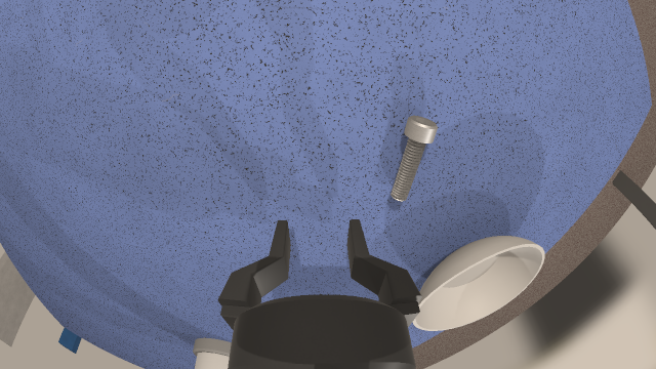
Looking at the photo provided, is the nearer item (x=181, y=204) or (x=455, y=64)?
(x=455, y=64)

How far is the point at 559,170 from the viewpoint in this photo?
0.15 meters

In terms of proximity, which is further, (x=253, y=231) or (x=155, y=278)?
(x=155, y=278)

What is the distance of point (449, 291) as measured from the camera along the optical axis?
216 millimetres

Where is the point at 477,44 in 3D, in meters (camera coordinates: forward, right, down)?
(0.099, 0.075, -0.070)

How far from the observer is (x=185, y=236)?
16.2cm

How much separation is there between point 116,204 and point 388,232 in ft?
0.66

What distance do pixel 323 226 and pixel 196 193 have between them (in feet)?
0.27

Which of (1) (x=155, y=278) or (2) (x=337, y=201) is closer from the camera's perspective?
(2) (x=337, y=201)

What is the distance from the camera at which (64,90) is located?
0.09 metres

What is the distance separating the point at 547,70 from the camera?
103 mm

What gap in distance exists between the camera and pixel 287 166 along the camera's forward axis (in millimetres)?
135

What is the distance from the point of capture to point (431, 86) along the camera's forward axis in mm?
112

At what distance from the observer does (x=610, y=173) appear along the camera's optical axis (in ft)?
0.51

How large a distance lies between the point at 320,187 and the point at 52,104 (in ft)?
0.65

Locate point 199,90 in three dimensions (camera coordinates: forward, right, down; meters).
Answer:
(0.107, -0.063, -0.046)

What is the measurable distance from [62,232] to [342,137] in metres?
0.30
